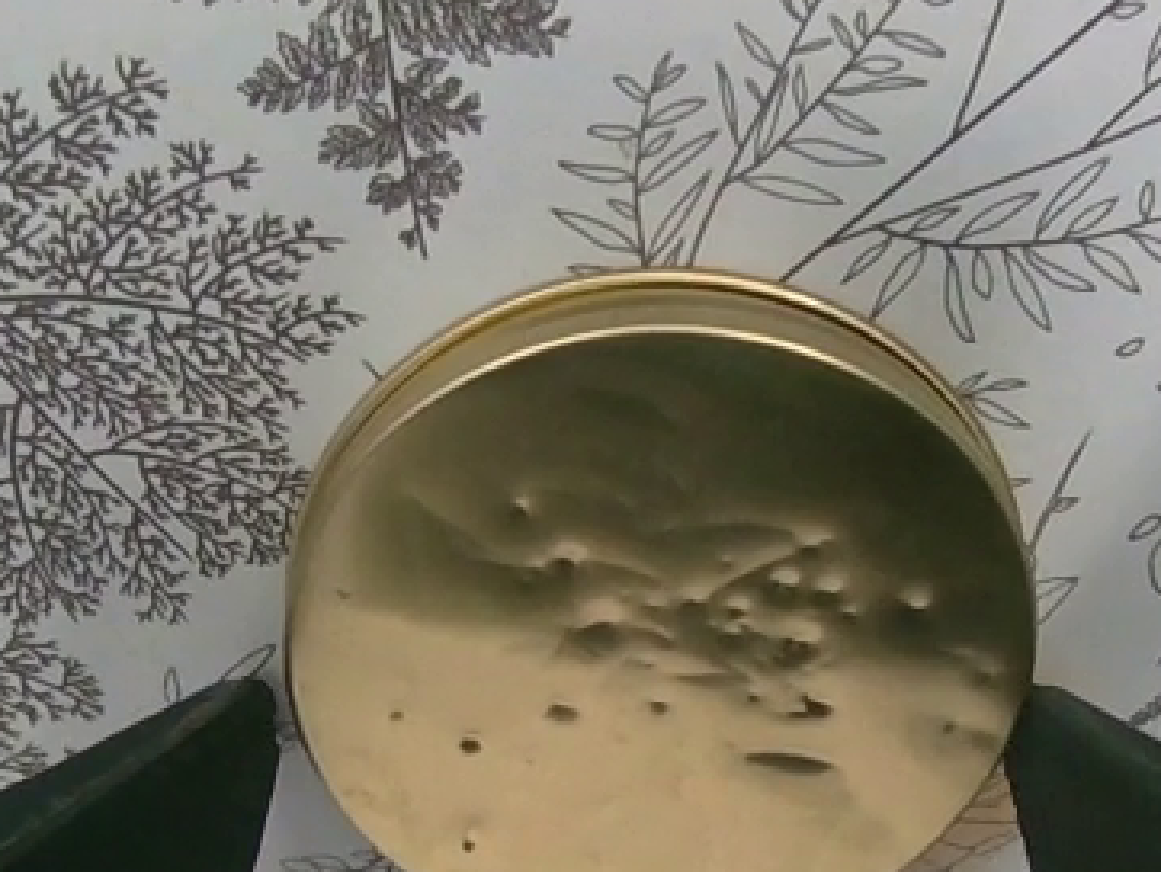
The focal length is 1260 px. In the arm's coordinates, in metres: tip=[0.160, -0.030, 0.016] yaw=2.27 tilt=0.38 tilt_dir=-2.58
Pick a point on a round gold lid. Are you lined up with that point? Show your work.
Round gold lid: pixel (659, 620)
Going straight down, the gripper lands at: (640, 712)
Offset right in the image ≈ 0.002 m
Offset up in the image ≈ 0.018 m
Image right, in the arm's axes = (cos(yaw), sin(yaw)) = (cos(2.27), sin(2.27)) = (-0.644, 0.765)
Image up, in the arm's axes = (-sin(yaw), cos(yaw)) = (-0.765, -0.644)
Move = offset right × image right + offset up × image up = 0.002 × (-0.644, 0.765) + 0.018 × (-0.765, -0.644) = (-0.015, -0.010) m
New position = tip + move = (0.160, -0.030) + (-0.015, -0.010) = (0.145, -0.040) m
Length of the move = √((-0.015)² + (-0.010)²) = 0.018 m
Lined up (within 0.02 m)? 0.018 < 0.02, so yes
